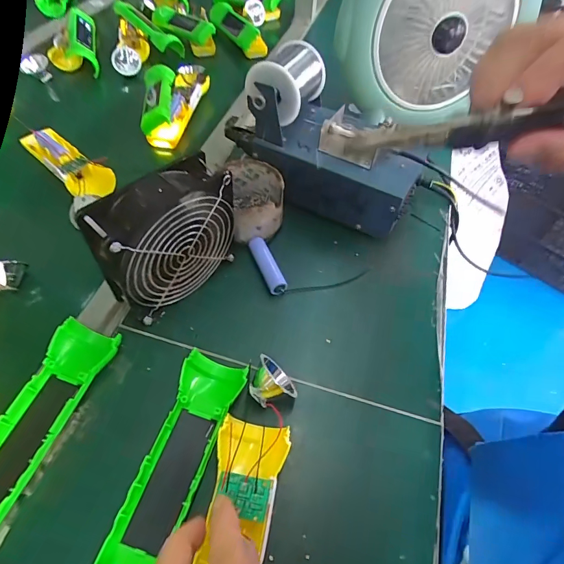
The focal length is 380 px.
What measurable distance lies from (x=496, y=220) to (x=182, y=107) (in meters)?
0.894

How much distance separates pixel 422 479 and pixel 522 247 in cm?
126.8

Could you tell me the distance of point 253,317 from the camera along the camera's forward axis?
1.191ft

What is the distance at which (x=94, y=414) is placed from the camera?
0.987ft

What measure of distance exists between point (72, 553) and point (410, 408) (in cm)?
26.7

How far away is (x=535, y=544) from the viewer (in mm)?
190

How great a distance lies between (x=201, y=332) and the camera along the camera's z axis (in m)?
0.353

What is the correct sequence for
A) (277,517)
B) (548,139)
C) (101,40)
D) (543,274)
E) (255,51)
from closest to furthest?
1. (548,139)
2. (277,517)
3. (255,51)
4. (101,40)
5. (543,274)

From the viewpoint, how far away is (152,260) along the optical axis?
0.301 meters

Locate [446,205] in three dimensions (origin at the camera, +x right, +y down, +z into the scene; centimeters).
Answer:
(20.7, -9.7, 47.7)

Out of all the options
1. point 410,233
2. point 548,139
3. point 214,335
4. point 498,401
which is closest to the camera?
point 548,139

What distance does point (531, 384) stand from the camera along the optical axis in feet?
3.733

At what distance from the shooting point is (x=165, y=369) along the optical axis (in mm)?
329

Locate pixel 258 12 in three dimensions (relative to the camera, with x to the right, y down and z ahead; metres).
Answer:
(-0.048, -0.542, 0.761)

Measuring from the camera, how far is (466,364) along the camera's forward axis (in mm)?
1243

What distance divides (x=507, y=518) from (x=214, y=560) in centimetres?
16.6

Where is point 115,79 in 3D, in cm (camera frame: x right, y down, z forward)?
(-28.3, -34.3, 64.1)

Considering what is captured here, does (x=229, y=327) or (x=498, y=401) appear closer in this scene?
(x=229, y=327)

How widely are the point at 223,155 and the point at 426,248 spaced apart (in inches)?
11.55

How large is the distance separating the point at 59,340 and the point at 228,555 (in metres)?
0.220

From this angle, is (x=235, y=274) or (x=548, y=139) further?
(x=235, y=274)

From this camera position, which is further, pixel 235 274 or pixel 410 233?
pixel 410 233

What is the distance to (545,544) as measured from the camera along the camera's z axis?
0.183 m
